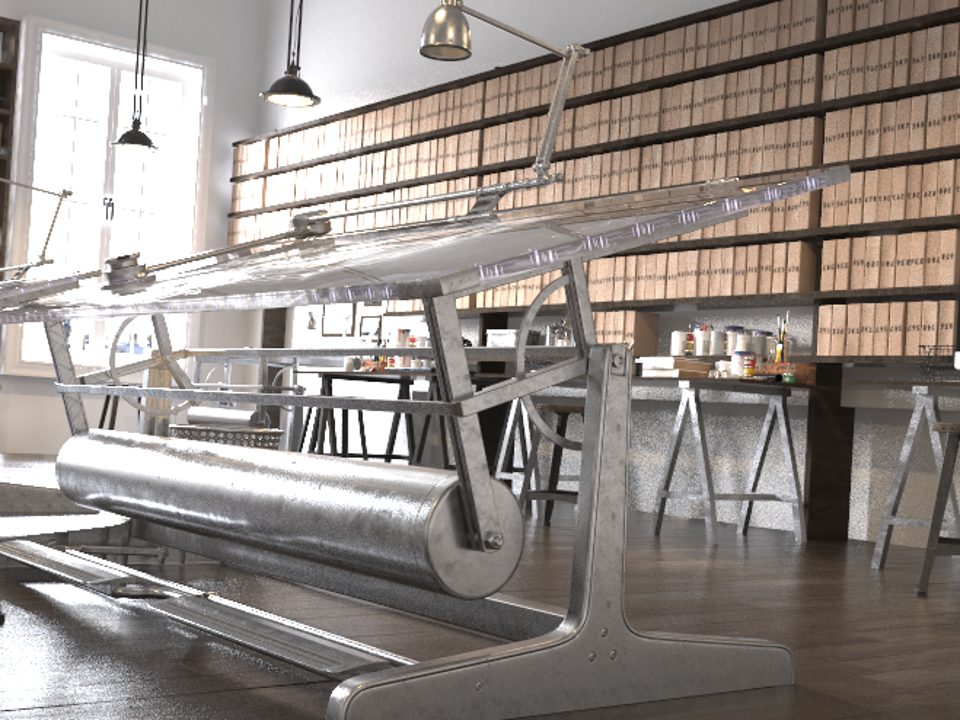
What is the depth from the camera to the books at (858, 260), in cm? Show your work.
Opposite edges: (859, 237), (856, 290)
Real span across the view ≈ 22.2 cm
Span in the image = sqrt((859 - 856)^2 + (290 - 237)^2) = 53 px
Focal length ≈ 1290 px
Depth = focal length * real span / span in the image = 1290 * 22.2 / 53 = 540.3 cm
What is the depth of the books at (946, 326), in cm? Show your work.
Opposite edges: (947, 299), (944, 357)
Real span across the view ≈ 22.9 cm
Span in the image = sqrt((947 - 944)^2 + (357 - 299)^2) = 58 px
Depth = focal length * real span / span in the image = 1290 * 22.9 / 58 = 509.3 cm
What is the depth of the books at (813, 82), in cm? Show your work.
Opposite edges: (814, 54), (810, 103)
Real span across the view ≈ 21.8 cm
Span in the image = sqrt((814 - 810)^2 + (103 - 54)^2) = 49 px
Depth = focal length * real span / span in the image = 1290 * 21.8 / 49 = 573.9 cm
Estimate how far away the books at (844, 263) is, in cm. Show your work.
Opposite edges: (844, 238), (842, 290)
Real span across the view ≈ 22.0 cm
Span in the image = sqrt((844 - 842)^2 + (290 - 238)^2) = 52 px
Depth = focal length * real span / span in the image = 1290 * 22.0 / 52 = 545.8 cm
